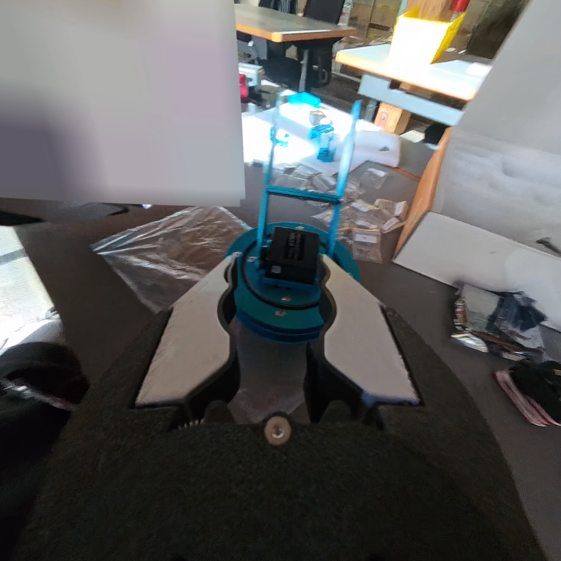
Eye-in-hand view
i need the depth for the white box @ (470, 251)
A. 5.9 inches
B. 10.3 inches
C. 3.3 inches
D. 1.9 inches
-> B. 10.3 inches
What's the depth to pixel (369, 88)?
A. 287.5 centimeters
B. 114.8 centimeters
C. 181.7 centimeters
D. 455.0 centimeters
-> B. 114.8 centimeters
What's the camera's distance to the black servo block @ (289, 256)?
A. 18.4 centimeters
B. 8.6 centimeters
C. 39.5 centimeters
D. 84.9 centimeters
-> A. 18.4 centimeters
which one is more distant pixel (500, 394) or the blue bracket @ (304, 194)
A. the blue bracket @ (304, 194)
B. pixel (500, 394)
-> B. pixel (500, 394)
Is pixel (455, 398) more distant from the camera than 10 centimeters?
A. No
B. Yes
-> A. No
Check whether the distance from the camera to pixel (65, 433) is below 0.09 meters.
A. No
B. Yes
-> B. Yes
